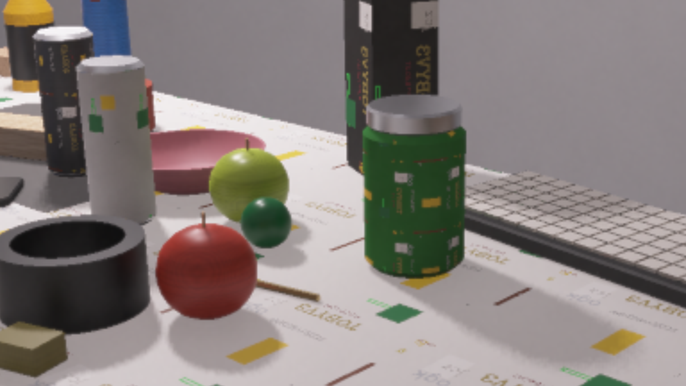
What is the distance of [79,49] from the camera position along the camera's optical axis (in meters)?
1.045

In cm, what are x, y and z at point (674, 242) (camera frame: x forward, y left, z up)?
(82.7, -24.5, -3.6)

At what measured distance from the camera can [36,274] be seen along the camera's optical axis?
0.723 meters

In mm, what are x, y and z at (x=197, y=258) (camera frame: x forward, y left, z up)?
(721, 92, -42)

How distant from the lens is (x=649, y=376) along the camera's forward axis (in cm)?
65.8

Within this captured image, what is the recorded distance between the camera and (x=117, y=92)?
0.896 meters

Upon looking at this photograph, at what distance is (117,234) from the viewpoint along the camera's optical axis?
79.6 cm

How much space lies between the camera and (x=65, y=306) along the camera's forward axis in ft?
2.392

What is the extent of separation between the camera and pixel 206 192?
1011 millimetres

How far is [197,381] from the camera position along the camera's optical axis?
66.7 centimetres

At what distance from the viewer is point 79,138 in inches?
41.93
